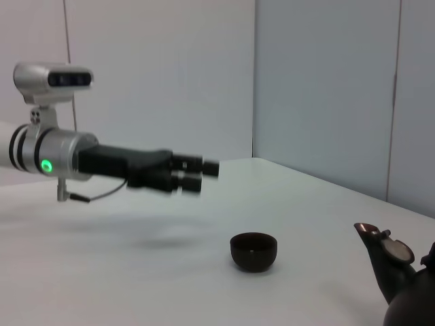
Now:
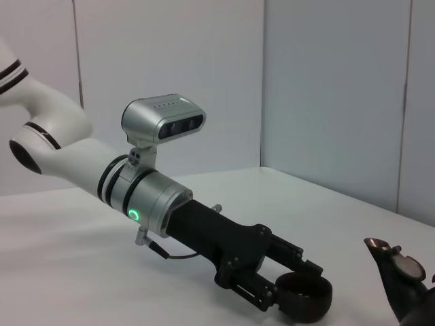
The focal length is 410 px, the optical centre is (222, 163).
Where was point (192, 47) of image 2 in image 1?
[183, 37]
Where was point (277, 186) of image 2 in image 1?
[269, 176]
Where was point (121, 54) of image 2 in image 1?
[111, 43]
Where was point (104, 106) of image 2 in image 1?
[94, 96]
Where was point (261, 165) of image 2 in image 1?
[253, 156]
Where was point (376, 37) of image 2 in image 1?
[367, 27]
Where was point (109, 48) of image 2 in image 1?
[99, 37]
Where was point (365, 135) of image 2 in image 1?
[355, 125]
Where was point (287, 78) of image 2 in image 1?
[278, 68]
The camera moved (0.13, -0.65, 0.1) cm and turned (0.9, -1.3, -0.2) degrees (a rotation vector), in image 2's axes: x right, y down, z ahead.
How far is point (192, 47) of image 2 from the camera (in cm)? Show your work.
In image 1: (183, 37)
Lens distortion: small
Without the rotation = (183, 37) rotated by (-0.9, 1.3, 0.2) degrees = (193, 44)
Disparity in y = 44 - 47 = -3 px, too small to triangulate
Estimated depth ≈ 84.8 cm
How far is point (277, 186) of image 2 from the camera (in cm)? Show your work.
In image 1: (269, 176)
Lens distortion: small
Without the rotation = (269, 176) rotated by (-0.9, 1.3, 0.2) degrees = (278, 183)
Disparity in y = 183 - 186 = -3 px, too small to triangulate
Estimated depth ≈ 82.4 cm
